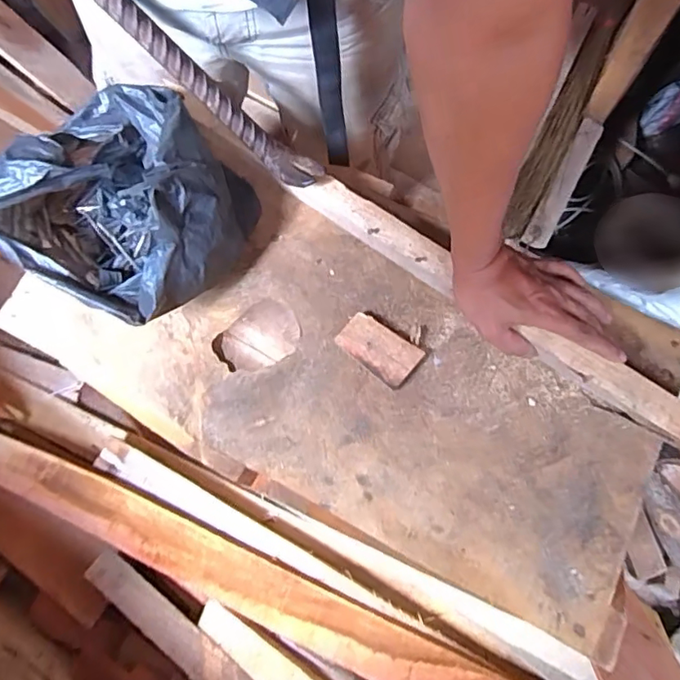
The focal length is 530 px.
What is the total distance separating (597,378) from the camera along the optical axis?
0.460 metres

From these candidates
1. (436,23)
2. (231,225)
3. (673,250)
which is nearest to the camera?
(436,23)

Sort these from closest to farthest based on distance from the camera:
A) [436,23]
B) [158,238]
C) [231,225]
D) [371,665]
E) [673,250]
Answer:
[436,23] → [158,238] → [231,225] → [371,665] → [673,250]

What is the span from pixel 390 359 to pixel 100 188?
0.351 meters

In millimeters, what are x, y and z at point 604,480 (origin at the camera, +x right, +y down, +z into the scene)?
(233, 116, 484)

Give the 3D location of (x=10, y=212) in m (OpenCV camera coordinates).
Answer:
(-0.332, -0.135, 0.539)

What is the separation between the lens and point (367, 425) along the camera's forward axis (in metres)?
0.520

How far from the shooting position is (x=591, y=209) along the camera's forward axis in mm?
1391

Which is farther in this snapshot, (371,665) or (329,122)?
(371,665)

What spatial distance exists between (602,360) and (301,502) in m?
0.297

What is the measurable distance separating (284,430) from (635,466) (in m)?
0.315

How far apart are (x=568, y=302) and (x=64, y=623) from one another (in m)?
1.053

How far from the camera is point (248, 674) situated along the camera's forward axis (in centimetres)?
95.1

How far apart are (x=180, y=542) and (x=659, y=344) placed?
2.795ft

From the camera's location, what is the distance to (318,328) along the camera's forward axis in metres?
0.538

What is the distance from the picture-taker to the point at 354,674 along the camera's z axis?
94.5 cm

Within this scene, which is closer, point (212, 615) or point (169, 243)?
point (169, 243)

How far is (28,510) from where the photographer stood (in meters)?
1.126

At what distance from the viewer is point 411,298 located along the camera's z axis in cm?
53.0

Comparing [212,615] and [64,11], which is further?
[64,11]

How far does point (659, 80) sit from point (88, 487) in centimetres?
185.2

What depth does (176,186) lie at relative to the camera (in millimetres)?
444

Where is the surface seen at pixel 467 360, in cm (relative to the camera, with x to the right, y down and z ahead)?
(12.4, 1.4, 51.7)
